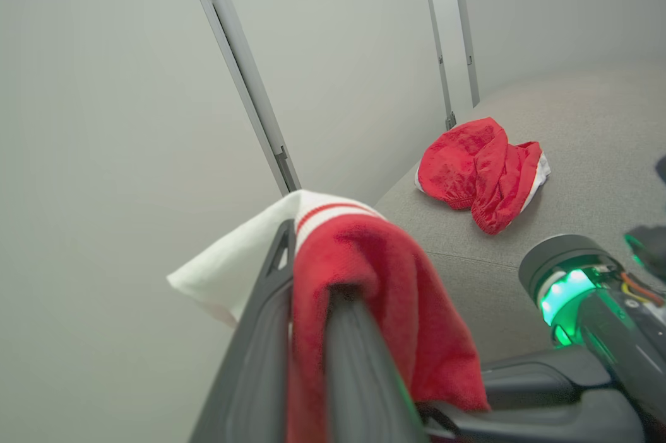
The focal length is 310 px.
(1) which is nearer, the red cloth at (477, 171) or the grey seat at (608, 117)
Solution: The red cloth
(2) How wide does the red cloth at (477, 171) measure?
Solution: 13.7 cm
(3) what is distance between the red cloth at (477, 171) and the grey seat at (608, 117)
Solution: 39.1 cm
